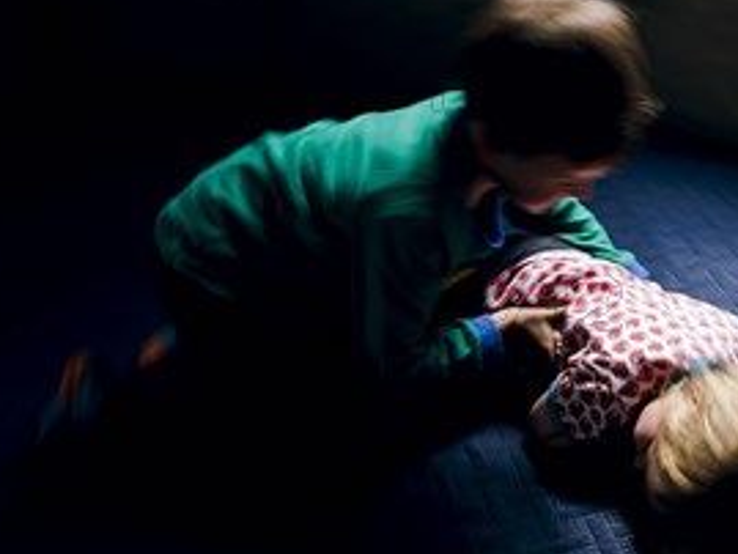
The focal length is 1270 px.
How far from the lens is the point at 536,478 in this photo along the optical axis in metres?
1.34

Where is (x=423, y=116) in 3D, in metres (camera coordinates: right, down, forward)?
(0.06, -0.16, 1.32)

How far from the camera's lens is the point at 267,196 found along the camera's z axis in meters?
1.41

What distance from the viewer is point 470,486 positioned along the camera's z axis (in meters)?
1.35

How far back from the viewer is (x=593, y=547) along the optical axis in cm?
125

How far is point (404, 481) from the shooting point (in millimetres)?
1384

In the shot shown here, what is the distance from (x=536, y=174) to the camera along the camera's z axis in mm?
1208

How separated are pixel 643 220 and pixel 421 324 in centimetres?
47

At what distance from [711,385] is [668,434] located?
64 mm

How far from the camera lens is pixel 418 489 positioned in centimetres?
137

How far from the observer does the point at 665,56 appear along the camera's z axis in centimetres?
172

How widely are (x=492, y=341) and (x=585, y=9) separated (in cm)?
39

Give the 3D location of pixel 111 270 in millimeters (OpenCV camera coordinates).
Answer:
(-352, -7, 1807)

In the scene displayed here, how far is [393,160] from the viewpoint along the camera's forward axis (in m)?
1.29

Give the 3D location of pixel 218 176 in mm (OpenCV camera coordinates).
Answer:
(-165, -110, 1451)
